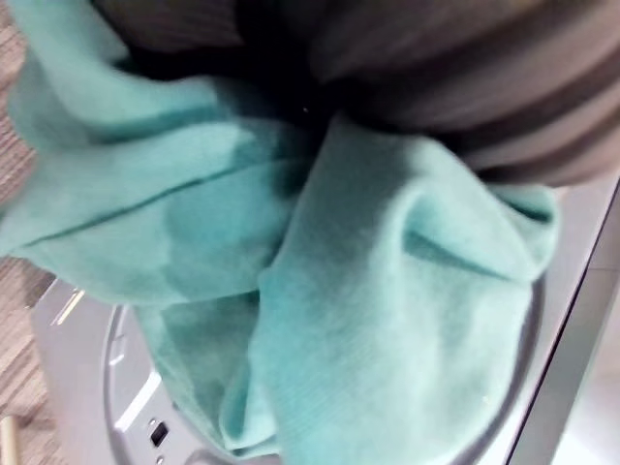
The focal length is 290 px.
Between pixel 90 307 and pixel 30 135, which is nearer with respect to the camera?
pixel 30 135

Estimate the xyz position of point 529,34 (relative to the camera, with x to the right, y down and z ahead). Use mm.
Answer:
(30, -30, 41)

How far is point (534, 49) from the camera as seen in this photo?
1.69 inches

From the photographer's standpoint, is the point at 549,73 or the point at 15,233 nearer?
the point at 549,73

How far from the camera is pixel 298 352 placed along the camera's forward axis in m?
0.062

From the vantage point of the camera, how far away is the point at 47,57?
0.194ft

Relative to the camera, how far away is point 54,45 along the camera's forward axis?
0.057 meters

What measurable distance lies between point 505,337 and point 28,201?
0.386 feet

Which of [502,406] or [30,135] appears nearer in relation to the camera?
[30,135]

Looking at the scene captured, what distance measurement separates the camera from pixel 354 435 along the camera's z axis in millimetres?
62

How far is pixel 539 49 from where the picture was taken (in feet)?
0.140

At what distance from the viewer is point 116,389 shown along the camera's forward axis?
0.878ft

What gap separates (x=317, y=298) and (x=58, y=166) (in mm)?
65

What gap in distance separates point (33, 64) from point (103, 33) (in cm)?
2.4

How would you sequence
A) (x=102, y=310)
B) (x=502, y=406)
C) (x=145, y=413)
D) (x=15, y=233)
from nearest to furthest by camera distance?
(x=15, y=233)
(x=502, y=406)
(x=145, y=413)
(x=102, y=310)

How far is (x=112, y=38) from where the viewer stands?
5.8 cm

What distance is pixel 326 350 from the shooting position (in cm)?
6.1

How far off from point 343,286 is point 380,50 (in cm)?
4.3

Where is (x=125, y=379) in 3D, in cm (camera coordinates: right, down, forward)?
(-17.4, 12.5, 27.0)

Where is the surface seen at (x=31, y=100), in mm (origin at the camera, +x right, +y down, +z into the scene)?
(-67, -34, 69)

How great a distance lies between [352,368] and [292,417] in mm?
16

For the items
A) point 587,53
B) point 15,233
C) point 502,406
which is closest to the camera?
point 587,53

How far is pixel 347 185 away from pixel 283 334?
34mm
